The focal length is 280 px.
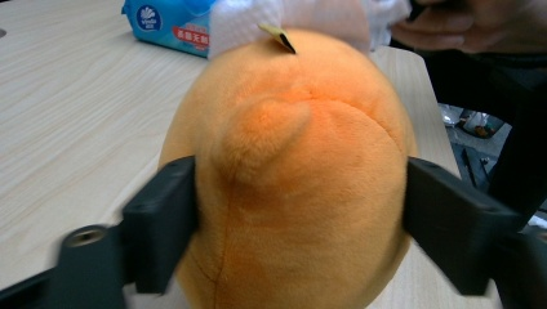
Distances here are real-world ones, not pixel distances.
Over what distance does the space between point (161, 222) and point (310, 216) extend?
1.41 inches

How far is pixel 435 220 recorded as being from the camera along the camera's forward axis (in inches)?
3.01

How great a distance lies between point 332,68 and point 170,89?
0.736 feet

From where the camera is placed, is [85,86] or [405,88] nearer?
[85,86]

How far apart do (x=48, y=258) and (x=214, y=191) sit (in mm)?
127

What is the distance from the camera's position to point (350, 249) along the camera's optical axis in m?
0.075

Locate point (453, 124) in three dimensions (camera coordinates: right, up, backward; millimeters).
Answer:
(937, 160, -1449)

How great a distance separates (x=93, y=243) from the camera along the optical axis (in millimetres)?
56

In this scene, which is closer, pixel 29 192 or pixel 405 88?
pixel 29 192

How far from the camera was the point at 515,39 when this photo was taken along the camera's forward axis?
8.22 inches

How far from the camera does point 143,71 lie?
293mm

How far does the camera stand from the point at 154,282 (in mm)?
63

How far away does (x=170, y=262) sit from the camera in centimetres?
6.8

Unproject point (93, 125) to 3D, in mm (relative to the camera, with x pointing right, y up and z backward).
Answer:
(-143, 23, -221)

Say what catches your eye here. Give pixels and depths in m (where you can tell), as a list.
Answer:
- wipe [257,22]
- plush [290,180]: 0.070 m

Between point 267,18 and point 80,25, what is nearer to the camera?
point 267,18

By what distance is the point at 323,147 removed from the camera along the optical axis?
72 mm

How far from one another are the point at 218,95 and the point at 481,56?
0.249 meters
